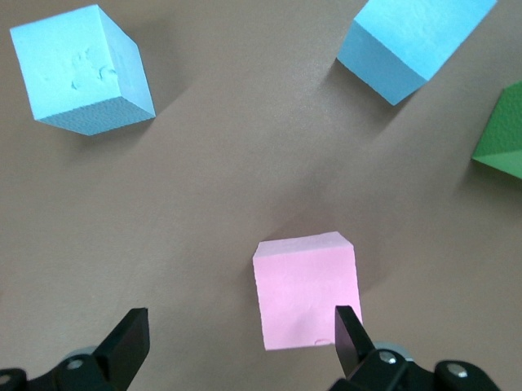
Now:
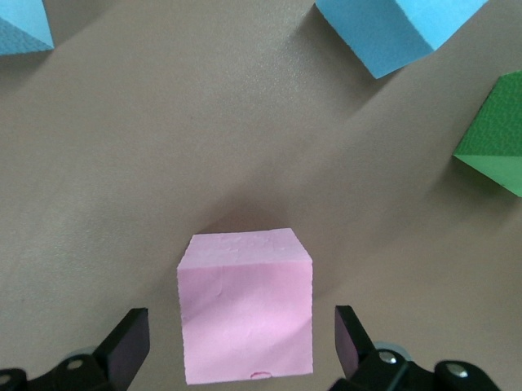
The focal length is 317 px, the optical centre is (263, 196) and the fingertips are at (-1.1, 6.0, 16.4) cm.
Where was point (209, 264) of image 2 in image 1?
[275, 254]
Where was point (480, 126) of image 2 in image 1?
[490, 131]
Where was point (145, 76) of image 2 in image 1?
[217, 127]
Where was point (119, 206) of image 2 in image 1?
[203, 224]
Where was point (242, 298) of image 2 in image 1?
[302, 278]
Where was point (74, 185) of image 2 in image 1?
[171, 210]
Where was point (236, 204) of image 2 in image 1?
[291, 215]
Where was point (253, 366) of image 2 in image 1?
[315, 334]
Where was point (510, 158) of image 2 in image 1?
[515, 153]
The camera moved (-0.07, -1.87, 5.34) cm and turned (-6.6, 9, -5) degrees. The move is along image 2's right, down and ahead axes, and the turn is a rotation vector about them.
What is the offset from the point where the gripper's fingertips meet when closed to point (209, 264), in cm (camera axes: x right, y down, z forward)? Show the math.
In image 1: (275, 254)
Lens distortion: small
Without the rotation = (275, 254) rotated by (6.6, -9, 5) degrees = (222, 216)
Shift in y = 216 - 264 = -48 px
Pixels from centre = 216 - 196 = 20 px
Depth = (focal length · move down - pixels from centre · move ahead) / shift = (317 · (-1.87) - 20 · 5.34) / (-48) = (-592.79 - 106.8) / (-48) = -699.59 / (-48) = 14.6 cm
Right of the camera = (x - centre x) · depth / focal length = (209 - 263) · 14.6 / 317 = -2.5 cm
Down from the camera = (y - centre y) · depth / focal length = (264 - 196) · 14.6 / 317 = 3.1 cm
Offset = (right, down, depth) - fingertips = (-2.5, 3.1, 14.6) - (-1.1, 6.0, 16.4) = (-1.4, -2.9, -1.8) cm
Between the fingers? no
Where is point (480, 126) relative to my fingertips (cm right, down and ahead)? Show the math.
In image 1: (490, 131)
Lens distortion: small
Without the rotation = (490, 131) rotated by (6.6, -9, 5) degrees = (432, 117)
Shift in x = 432 - 480 = -48 px
Pixels from centre = 432 - 263 = 169 px
Depth = (focal length · move right - pixels from centre · move ahead) / shift = (317 · (-0.07) - 169 · 5.34) / (-48) = (-22.19 - 902.46) / (-48) = -924.65 / (-48) = 19.3 cm
Right of the camera ≈ 13.5 cm
Down from the camera ≈ -4.3 cm
Offset = (right, down, depth) - fingertips = (13.5, -4.3, 19.3) - (-1.1, 6.0, 16.4) = (14.6, -10.3, 2.9) cm
Between the fingers? no
